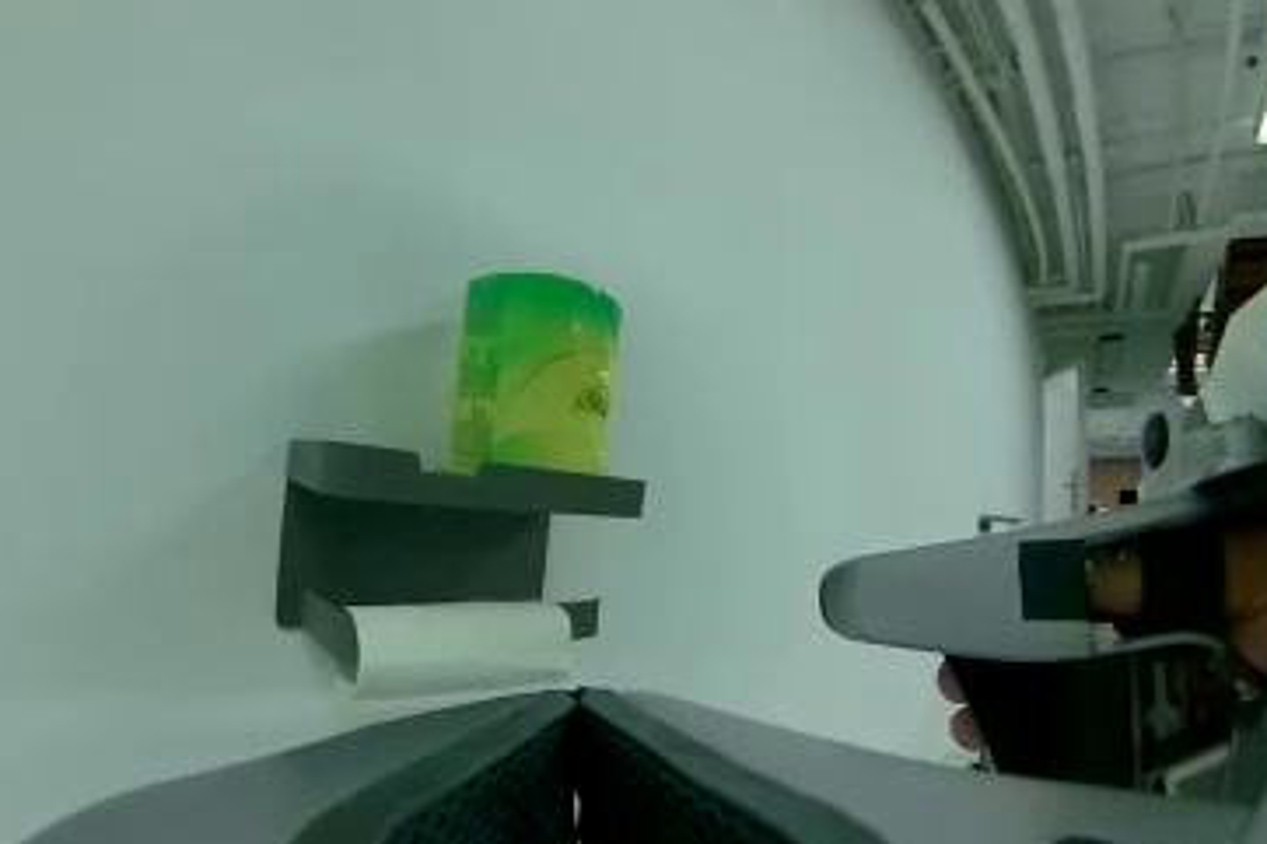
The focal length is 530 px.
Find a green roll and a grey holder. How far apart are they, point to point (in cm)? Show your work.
Green roll: pixel (537, 355), depth: about 25.3 cm
Grey holder: pixel (383, 530), depth: about 28.2 cm
Gap in the image plane: about 12.8 cm
Depth gap = 28.2 - 25.3 = 2.9 cm
Distance = sqrt(gap in the image plane^2 + depth gap^2) = sqrt(12.8^2 + 2.9^2) = 13.1 cm
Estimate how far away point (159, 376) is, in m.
0.213
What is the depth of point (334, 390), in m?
0.269
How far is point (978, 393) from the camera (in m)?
1.279
